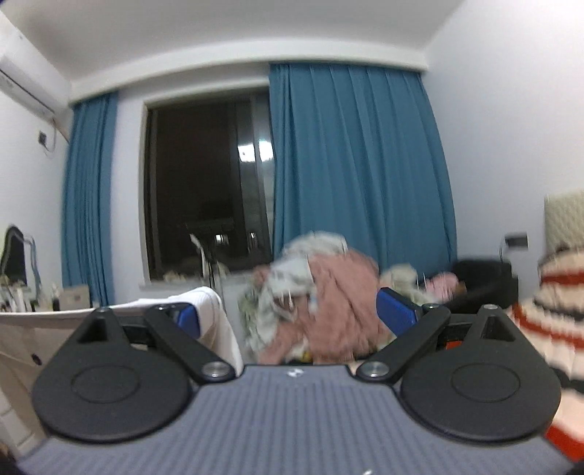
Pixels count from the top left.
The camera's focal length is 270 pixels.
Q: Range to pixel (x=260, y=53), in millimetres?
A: 1704 millimetres
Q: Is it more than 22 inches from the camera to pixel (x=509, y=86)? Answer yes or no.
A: Yes
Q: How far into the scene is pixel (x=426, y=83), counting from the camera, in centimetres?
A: 192.2 centimetres
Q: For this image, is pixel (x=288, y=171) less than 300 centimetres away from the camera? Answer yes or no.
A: Yes
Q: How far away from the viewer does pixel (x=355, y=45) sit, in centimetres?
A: 179.0 centimetres
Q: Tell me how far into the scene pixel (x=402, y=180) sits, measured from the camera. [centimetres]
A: 189.1 centimetres
